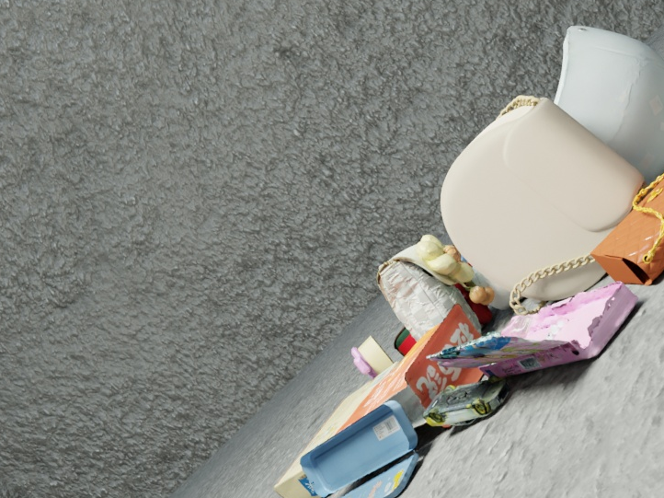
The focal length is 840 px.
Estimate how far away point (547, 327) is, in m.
0.82
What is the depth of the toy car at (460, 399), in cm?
89.8
